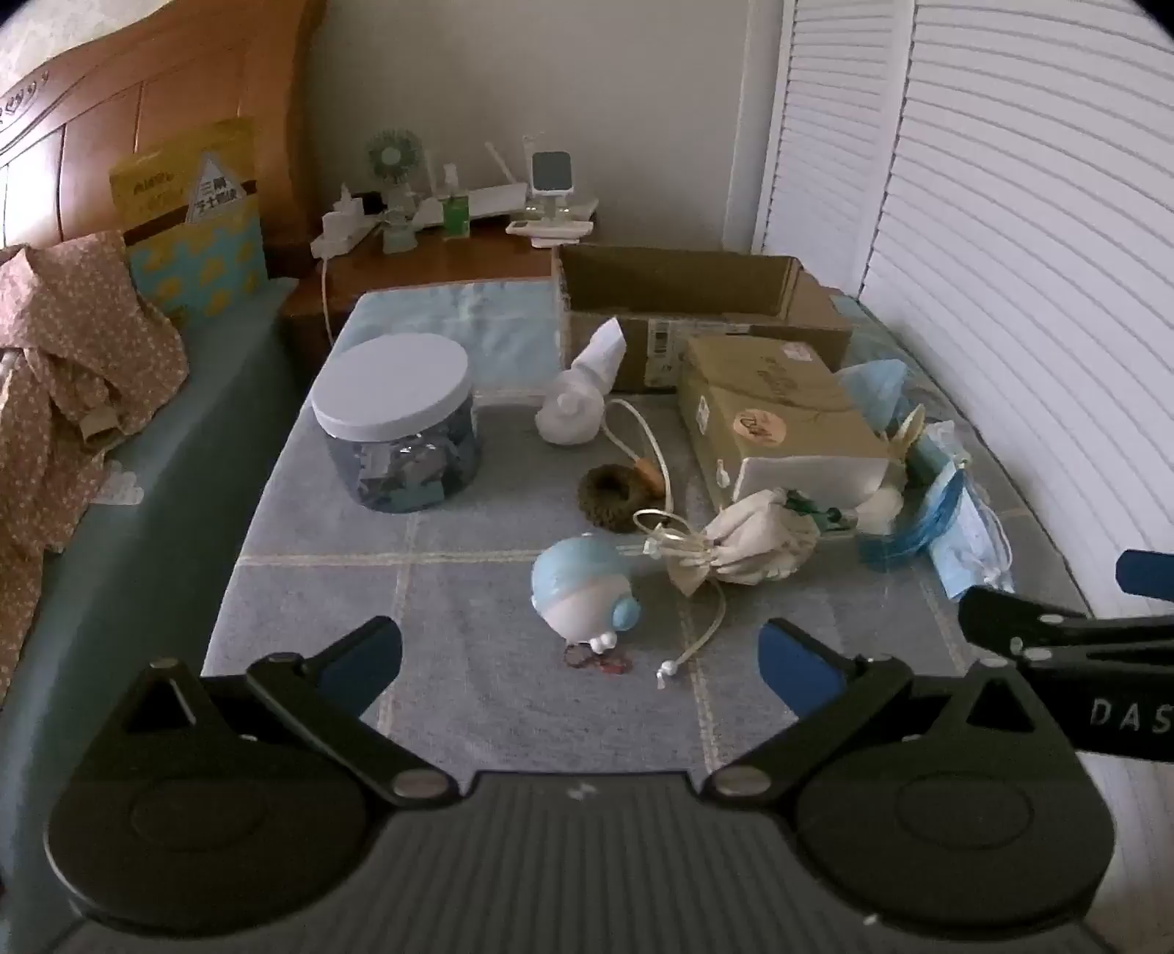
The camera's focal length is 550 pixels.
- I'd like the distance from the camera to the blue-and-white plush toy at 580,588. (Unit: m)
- Estimated at 0.237 m.
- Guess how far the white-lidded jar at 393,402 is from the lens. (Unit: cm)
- Its depth is about 28.5 cm.
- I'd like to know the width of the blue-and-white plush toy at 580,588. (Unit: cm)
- 5.2 cm or so.
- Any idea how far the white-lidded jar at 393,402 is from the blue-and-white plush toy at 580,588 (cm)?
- 14.5 cm or so.
